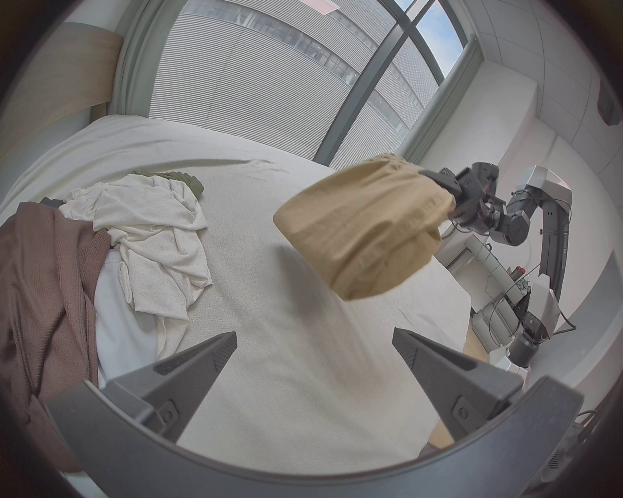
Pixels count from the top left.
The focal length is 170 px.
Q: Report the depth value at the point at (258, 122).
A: About 975 millimetres.
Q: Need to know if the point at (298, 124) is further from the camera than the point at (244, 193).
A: Yep.
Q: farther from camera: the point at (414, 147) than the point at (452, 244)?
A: Nope.
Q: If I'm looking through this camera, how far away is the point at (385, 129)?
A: About 1312 millimetres.
